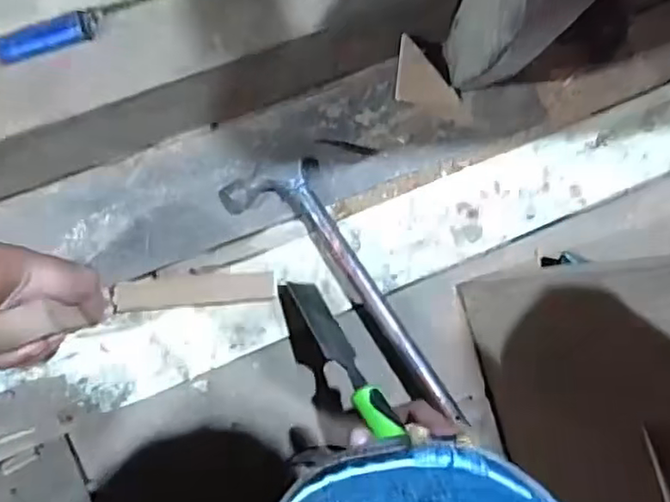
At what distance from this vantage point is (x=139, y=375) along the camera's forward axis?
619 mm

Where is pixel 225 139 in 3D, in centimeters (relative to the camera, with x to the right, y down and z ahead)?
(-10.8, -11.1, 63.5)

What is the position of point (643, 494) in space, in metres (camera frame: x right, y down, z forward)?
(0.239, 0.189, 0.477)

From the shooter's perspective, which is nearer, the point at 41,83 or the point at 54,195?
the point at 41,83

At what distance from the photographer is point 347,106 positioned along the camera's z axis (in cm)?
63.8

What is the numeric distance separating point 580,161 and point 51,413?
592 mm

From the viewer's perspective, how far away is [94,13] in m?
0.501

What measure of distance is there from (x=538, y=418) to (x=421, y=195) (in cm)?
24.7

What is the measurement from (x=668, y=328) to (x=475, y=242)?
0.840 feet

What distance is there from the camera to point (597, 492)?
529 mm

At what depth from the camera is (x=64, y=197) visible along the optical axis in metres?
0.620

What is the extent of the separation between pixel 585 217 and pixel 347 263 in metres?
0.262

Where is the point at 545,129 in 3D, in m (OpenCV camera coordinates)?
(0.226, -0.130, 0.666)

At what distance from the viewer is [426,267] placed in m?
0.646

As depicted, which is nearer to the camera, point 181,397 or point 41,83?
point 41,83

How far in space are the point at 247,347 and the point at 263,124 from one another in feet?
0.730

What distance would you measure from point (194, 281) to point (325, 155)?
0.192m

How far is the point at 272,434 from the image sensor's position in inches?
24.98

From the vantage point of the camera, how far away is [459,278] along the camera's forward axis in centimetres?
64.6

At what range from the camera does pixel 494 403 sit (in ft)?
2.107
